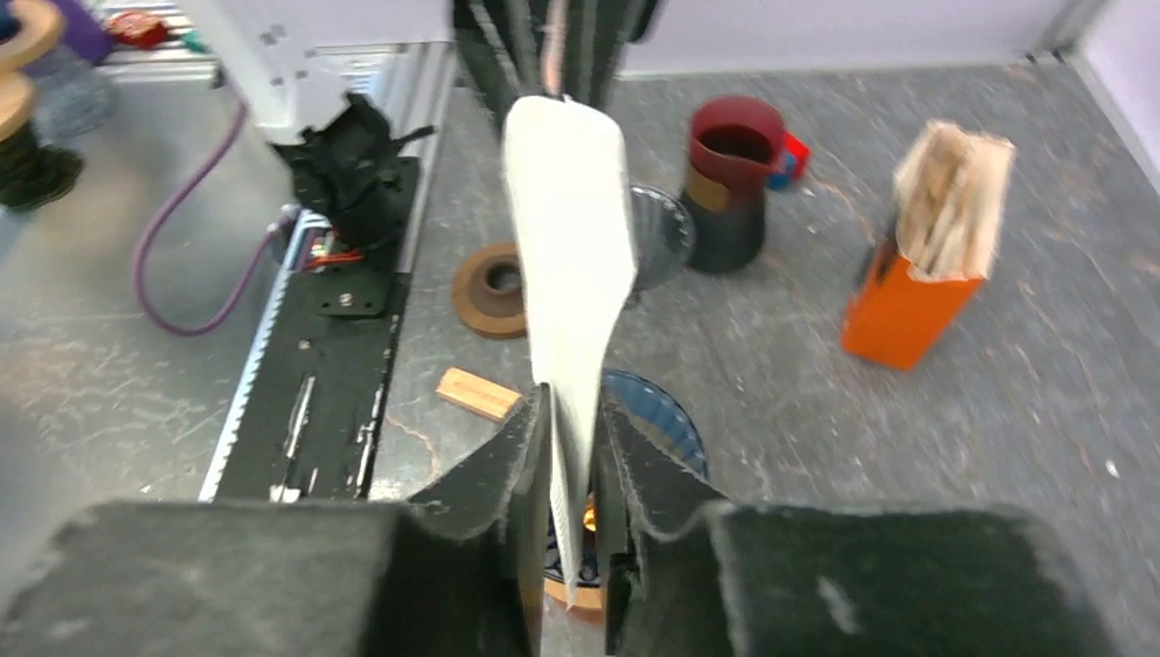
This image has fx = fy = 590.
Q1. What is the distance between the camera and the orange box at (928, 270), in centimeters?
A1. About 39 cm.

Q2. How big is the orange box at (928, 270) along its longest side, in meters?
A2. About 0.18 m.

